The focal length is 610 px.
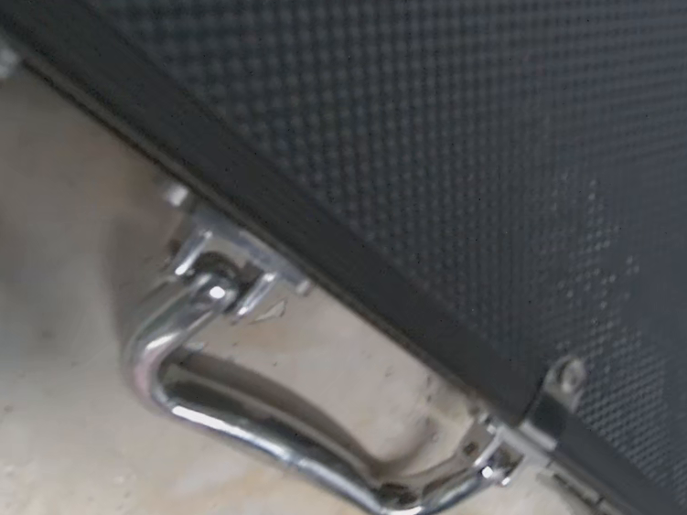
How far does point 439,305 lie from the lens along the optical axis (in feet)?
0.318

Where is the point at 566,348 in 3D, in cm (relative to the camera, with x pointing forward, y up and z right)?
(11.5, -1.5, 4.1)

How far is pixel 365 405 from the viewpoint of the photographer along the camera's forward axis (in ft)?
0.552

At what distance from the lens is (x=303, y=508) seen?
0.167 m

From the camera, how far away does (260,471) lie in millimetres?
156

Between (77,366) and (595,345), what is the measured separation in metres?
0.102

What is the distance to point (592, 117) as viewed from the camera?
0.340 feet

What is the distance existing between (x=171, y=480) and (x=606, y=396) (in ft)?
0.316

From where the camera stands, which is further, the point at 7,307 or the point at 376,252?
the point at 7,307

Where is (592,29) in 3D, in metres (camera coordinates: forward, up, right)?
(0.099, 0.035, 0.040)

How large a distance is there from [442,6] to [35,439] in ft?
0.354

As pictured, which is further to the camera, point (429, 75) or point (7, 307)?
point (7, 307)

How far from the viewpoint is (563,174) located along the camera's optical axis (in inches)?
4.09

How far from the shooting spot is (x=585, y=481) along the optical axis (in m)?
0.127

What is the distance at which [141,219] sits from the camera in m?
0.122

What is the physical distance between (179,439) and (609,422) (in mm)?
92

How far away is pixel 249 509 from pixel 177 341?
5.0 cm

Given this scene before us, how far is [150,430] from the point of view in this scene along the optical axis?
136mm

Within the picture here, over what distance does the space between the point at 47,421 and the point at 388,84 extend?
0.307ft

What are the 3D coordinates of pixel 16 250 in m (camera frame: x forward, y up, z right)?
(0.111, 0.001, -0.060)
